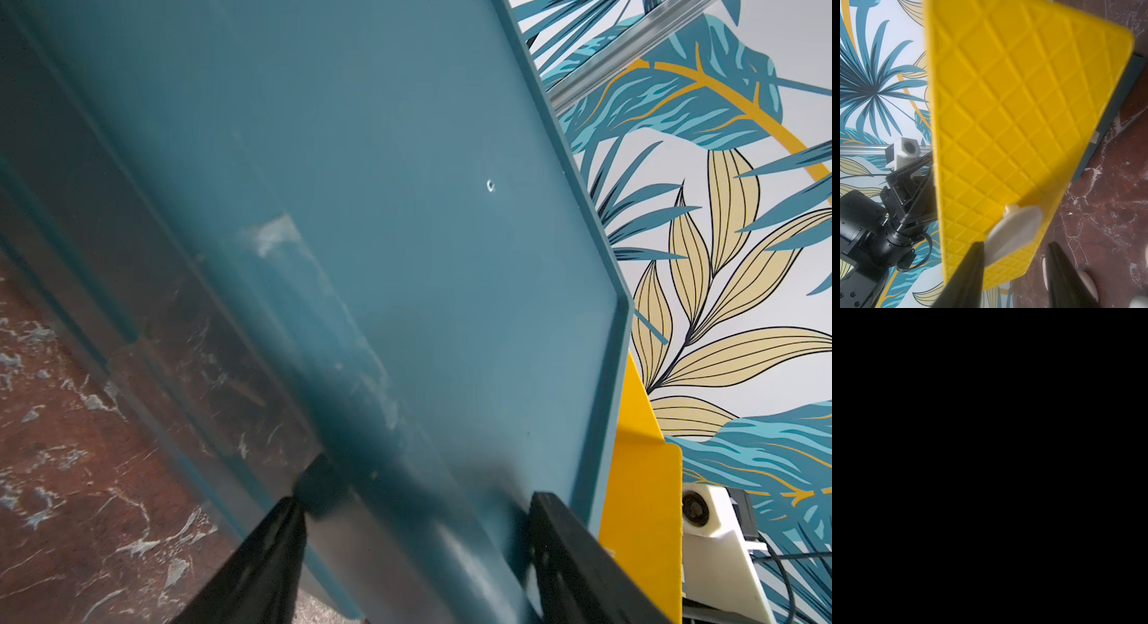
Say how the jaws should travel, in their own frame, to arrive at the yellow top drawer located at [1012, 107]. (Unit: cm)
0.1 cm to the left, 7.3 cm up, 0.2 cm forward.
